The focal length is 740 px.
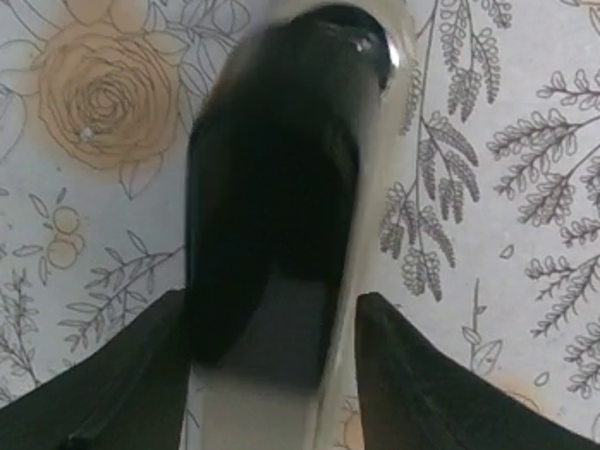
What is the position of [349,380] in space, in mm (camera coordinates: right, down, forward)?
(14, 44, 212)

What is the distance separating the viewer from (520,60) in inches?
7.13

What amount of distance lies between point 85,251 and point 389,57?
0.10 m

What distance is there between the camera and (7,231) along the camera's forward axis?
8.48 inches

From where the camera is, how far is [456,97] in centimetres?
18.6

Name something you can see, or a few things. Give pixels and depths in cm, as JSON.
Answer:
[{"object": "black-and-cream oblong stapler", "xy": [275, 184], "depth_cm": 11.7}]

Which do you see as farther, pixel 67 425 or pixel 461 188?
pixel 461 188

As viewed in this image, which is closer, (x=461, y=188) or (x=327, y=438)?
(x=461, y=188)

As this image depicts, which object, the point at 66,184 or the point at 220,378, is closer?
the point at 220,378

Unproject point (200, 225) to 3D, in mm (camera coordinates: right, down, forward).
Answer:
(-17, 0, 123)

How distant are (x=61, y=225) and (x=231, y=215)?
0.11 meters

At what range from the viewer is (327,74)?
11.8cm

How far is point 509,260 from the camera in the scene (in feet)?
0.64

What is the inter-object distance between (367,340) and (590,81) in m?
0.10

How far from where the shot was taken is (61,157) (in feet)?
0.68

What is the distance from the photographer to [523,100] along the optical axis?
18.4cm

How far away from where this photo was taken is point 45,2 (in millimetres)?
195

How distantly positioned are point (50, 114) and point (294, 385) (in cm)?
11.1
